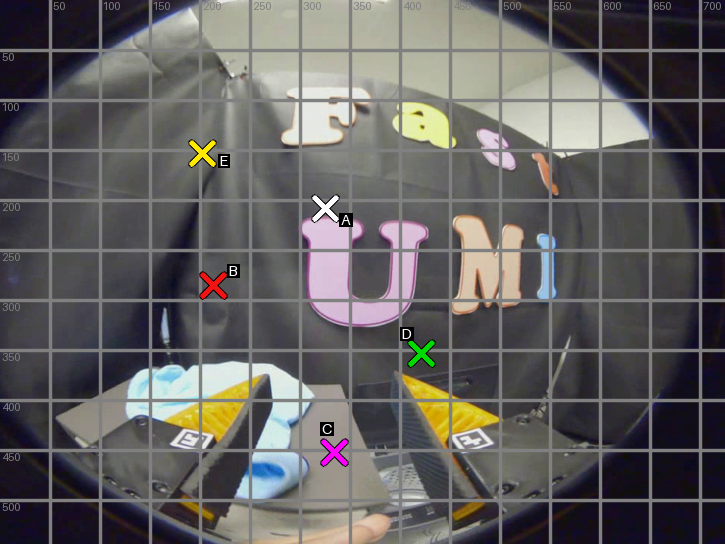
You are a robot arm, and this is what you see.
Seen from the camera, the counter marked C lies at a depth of 8 in.
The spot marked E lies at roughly 18 in from the camera.
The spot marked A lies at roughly 23 in from the camera.
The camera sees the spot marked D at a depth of 24 in.
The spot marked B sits 19 in from the camera.
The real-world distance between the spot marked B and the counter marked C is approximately 19 in.
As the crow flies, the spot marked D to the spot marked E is 32 in.
